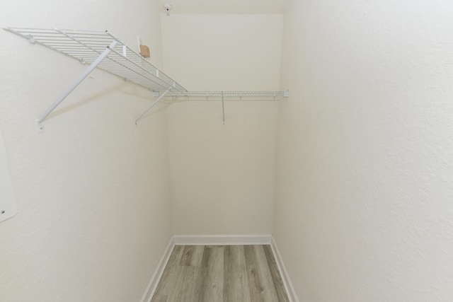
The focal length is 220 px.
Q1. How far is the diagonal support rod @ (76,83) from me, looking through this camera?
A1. 82cm

